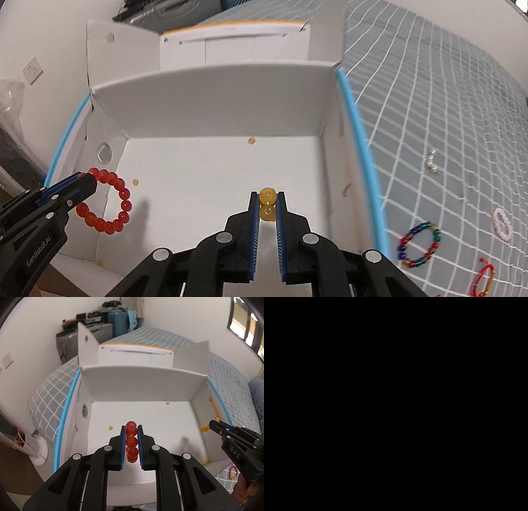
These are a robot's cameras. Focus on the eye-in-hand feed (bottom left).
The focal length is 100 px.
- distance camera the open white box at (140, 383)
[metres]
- Approx. 0.238 m
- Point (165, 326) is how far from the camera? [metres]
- Approx. 0.859 m
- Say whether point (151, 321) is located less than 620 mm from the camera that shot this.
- No
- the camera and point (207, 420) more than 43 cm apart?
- No
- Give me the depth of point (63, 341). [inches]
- Approx. 18.4 in
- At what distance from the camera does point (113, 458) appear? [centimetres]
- Approx. 6.6 cm
